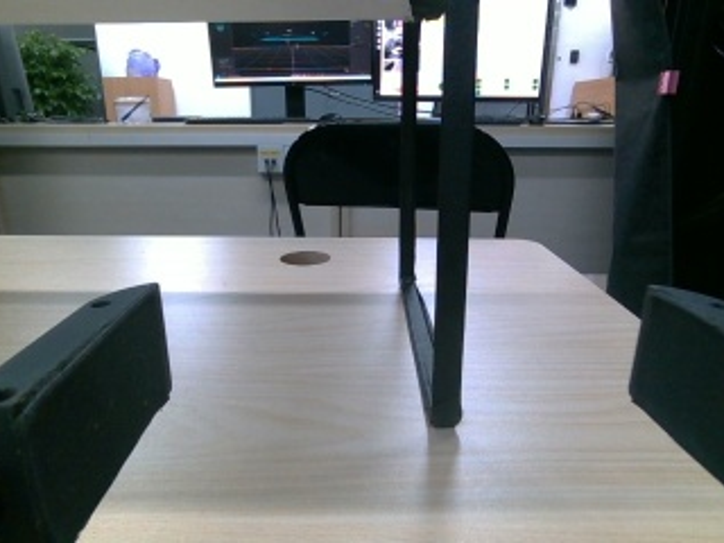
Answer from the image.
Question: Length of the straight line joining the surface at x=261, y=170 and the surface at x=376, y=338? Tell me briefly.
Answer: ~131.8 centimetres

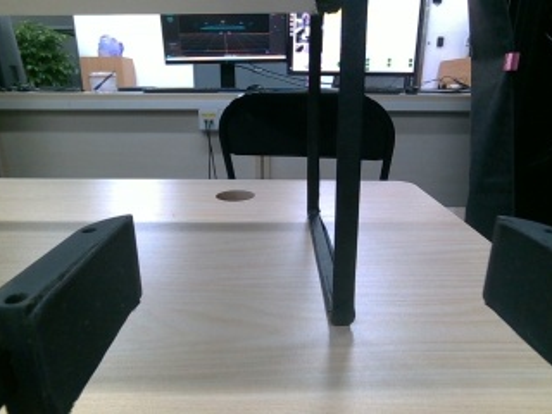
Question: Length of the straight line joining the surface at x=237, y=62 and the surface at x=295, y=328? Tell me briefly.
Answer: ~179.2 centimetres

